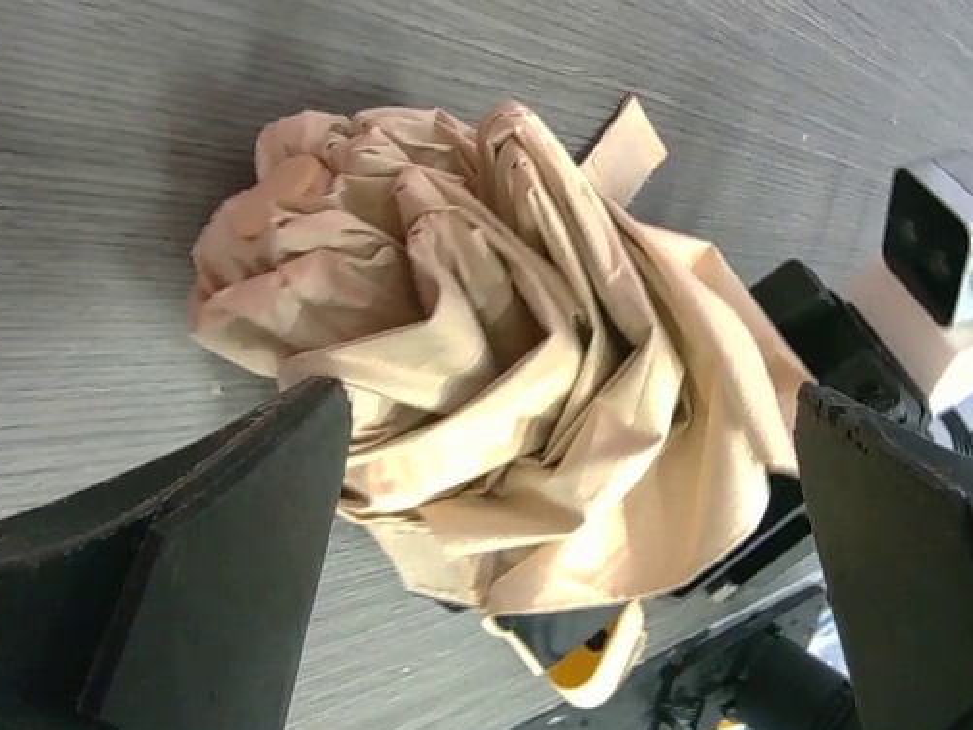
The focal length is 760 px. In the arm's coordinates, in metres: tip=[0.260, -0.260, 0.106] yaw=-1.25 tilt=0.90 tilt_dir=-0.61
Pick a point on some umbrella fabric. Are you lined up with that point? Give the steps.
Umbrella fabric: at (492, 366)
Where the gripper would land if lowered vertically: (511, 372)
Error right in the picture ≈ -0.005 m
Error up in the picture ≈ 0.004 m
Picture right, in the arm's axes = (cos(yaw), sin(yaw)) = (cos(-1.25), sin(-1.25)) = (0.315, -0.949)
Picture up, in the arm's axes = (-sin(yaw), cos(yaw)) = (0.949, 0.315)
Move = error right * picture right + error up * picture up = -0.005 * (0.315, -0.949) + 0.004 * (0.949, 0.315) = (0.002, 0.006) m
Target = tip + move = (0.260, -0.260) + (0.002, 0.006) = (0.262, -0.254) m
Length of the move = sqrt(0.002^2 + 0.006^2) = 0.006 m
Lined up (within 0.02 m)? 0.006 < 0.02, so yes
